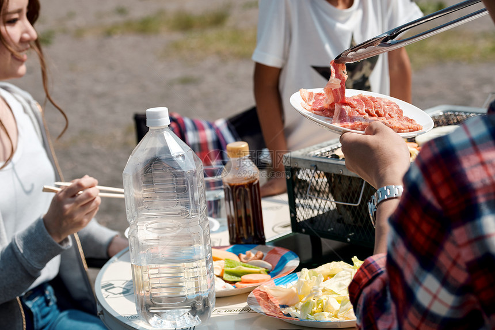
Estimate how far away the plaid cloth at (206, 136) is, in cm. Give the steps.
Edge pixels: (172, 131), (231, 131)
Actual size ≈ 26.9 cm
Size in pixels = 231 - 172 = 59 px
Focal length ≈ 530 px
Distance = focal length · actual size / size in pixels = 530 · 26.9 / 59 = 241.6 cm
